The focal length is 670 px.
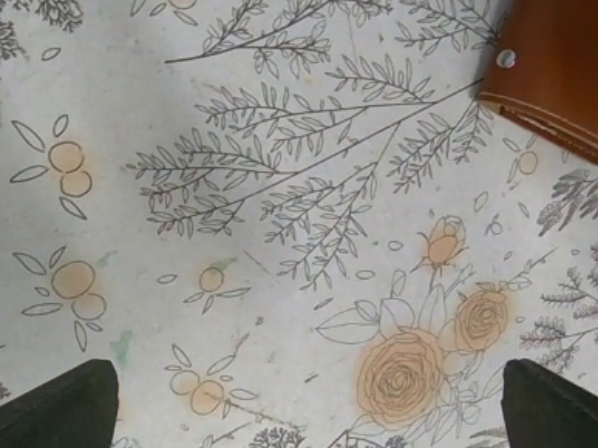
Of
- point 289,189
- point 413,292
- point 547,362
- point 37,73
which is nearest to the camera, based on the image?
point 37,73

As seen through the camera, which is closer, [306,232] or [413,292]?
[306,232]

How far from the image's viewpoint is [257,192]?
22.1cm

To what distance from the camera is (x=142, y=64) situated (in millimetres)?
201

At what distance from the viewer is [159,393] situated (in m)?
0.220

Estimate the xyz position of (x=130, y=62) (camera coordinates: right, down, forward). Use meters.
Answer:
(-0.049, -0.046, 0.199)

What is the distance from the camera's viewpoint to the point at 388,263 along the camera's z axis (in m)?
0.245

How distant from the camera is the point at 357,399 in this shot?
25.1 centimetres

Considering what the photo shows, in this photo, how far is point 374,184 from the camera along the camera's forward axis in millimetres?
237

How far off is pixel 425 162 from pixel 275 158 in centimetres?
5.8

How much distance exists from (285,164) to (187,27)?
52mm

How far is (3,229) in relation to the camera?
0.194m

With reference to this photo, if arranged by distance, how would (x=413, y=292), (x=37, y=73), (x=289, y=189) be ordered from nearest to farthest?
(x=37, y=73)
(x=289, y=189)
(x=413, y=292)

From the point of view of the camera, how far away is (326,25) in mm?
220

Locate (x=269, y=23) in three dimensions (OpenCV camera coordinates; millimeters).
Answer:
(-9, -62, 213)

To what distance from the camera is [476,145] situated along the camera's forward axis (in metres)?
0.250

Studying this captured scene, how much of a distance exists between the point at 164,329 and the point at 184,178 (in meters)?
0.050

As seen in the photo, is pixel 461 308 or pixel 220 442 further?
pixel 461 308

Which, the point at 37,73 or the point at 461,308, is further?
the point at 461,308

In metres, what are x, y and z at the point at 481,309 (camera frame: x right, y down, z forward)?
(0.074, 0.035, 0.265)

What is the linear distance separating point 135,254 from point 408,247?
0.099m

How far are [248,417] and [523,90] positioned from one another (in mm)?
150
